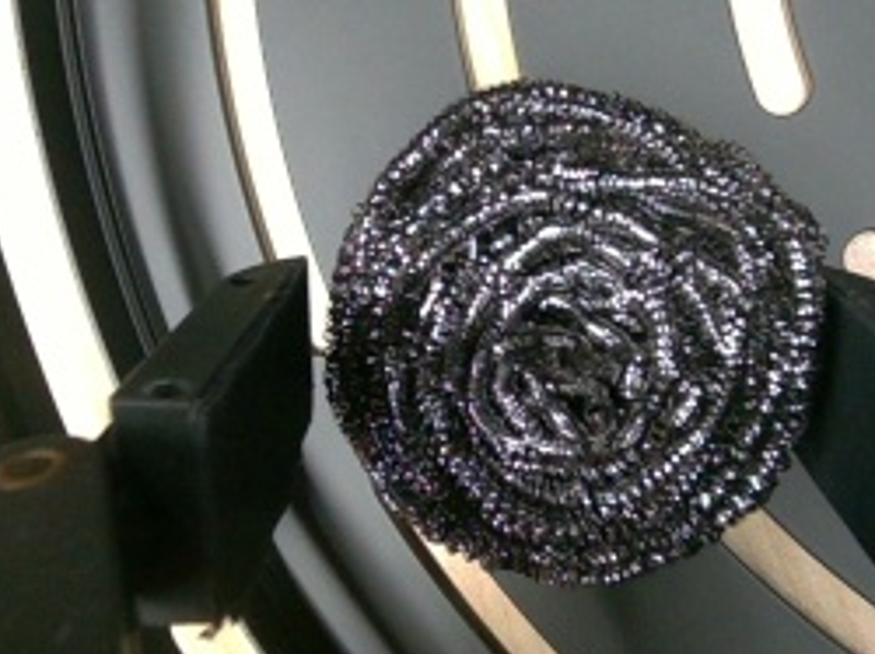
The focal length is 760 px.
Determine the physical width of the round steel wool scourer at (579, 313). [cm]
4.9 centimetres
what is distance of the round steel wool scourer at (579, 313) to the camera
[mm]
69 millimetres
